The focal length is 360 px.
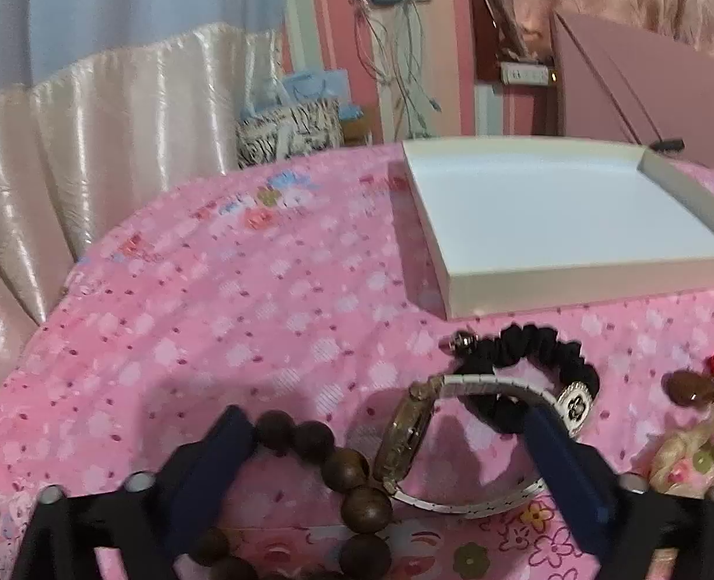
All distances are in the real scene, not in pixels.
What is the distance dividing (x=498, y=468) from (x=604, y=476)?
0.245ft

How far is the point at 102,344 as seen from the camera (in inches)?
8.20

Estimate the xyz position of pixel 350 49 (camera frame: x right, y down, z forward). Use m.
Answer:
(-0.032, -0.697, 0.876)

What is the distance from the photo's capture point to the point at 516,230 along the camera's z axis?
0.259 meters

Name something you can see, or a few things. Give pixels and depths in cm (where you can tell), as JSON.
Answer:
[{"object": "white-strapped wristwatch", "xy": [443, 446], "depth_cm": 14.1}, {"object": "brown wooden bead bracelet", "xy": [305, 522]}, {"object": "open white tray", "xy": [588, 285], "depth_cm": 18.0}]

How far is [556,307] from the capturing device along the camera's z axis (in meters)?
0.193

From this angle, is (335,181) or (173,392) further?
(335,181)

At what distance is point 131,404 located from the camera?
175mm

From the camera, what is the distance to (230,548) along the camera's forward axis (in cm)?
11.4

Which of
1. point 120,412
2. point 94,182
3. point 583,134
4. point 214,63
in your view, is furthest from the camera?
point 583,134

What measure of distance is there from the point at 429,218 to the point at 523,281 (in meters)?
0.072

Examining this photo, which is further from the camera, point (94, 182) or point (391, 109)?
point (391, 109)

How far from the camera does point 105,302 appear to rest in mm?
256

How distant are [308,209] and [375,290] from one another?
138 millimetres

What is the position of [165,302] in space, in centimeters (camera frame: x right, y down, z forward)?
(-14.4, 0.8, 24.4)

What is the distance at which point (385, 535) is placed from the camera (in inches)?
4.48

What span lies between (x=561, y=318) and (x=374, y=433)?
0.414 feet

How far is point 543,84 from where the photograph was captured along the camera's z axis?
0.825 meters
